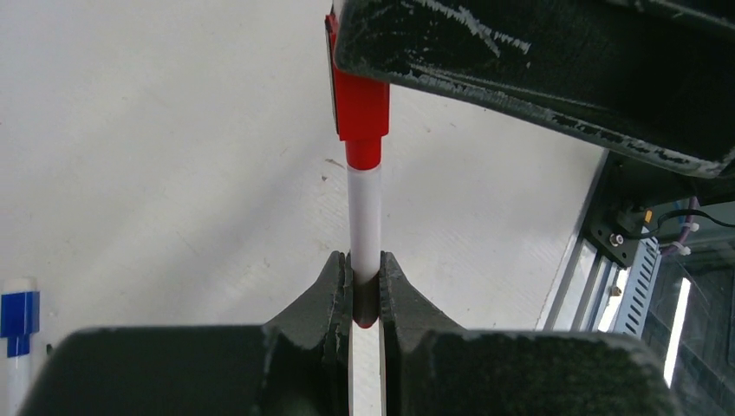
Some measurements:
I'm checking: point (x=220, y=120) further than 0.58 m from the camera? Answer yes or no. No
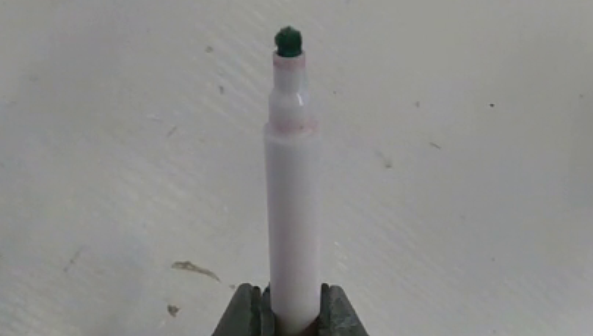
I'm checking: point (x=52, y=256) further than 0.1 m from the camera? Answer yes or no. Yes
